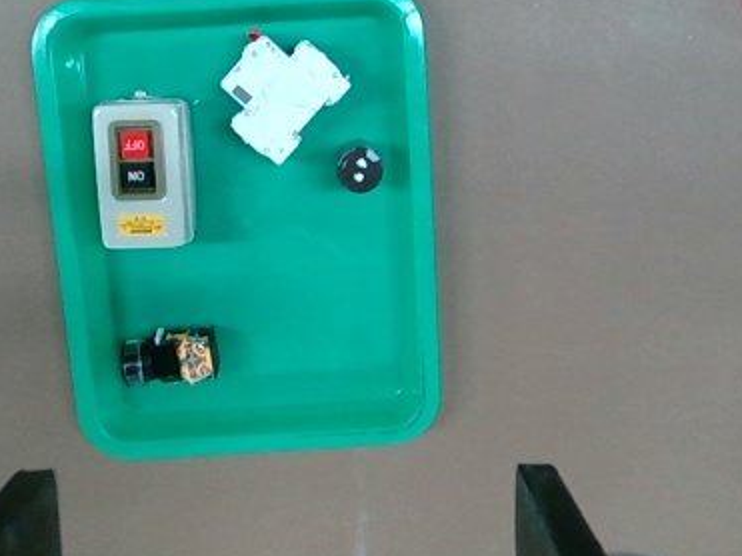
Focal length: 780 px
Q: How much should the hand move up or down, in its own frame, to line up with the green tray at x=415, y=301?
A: down by 5.0 cm
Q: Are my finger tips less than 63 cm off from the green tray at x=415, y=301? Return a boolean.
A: true
